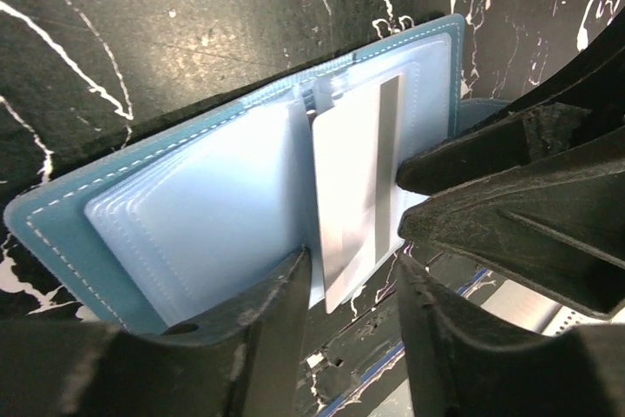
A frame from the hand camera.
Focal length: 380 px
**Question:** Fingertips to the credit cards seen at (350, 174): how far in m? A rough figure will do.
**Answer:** 0.03

